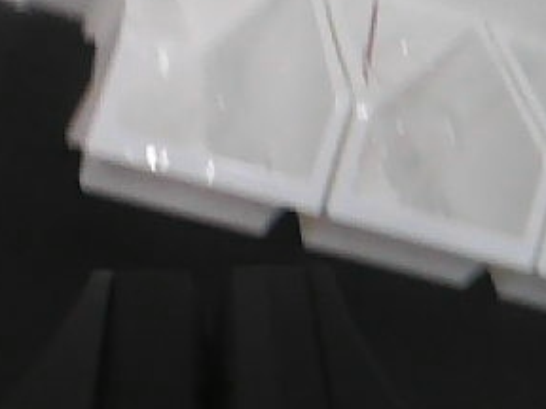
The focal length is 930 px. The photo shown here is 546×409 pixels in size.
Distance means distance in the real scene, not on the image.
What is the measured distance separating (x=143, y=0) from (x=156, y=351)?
626 mm

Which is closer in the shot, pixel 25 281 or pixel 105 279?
pixel 105 279

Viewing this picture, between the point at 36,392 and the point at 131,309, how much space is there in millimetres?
18

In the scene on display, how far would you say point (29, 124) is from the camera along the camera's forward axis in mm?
644

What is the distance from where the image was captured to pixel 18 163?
0.610 meters

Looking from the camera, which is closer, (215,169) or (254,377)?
(254,377)

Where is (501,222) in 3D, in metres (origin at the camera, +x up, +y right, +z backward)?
(-0.011, 0.160, -0.679)

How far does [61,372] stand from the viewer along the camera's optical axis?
95 millimetres

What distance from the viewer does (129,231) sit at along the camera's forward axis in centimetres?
60.7

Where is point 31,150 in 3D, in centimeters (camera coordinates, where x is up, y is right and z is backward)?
(3.6, -16.3, -62.4)

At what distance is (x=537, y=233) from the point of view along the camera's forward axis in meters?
0.663

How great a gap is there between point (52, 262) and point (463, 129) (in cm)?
35.0

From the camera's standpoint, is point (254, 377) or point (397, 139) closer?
point (254, 377)

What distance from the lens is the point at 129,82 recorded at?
57.2cm

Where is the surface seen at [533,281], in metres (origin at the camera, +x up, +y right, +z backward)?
(-0.053, 0.184, -0.692)

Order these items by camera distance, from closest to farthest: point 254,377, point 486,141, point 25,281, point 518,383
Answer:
point 254,377, point 25,281, point 518,383, point 486,141

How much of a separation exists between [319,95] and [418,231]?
0.363 feet

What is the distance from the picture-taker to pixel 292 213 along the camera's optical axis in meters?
0.673

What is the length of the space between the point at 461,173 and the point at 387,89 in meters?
0.111

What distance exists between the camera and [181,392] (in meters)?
0.095

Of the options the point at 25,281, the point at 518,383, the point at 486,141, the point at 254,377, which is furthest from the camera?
the point at 486,141

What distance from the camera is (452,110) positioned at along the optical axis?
768mm

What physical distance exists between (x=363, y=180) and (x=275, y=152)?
0.123 metres
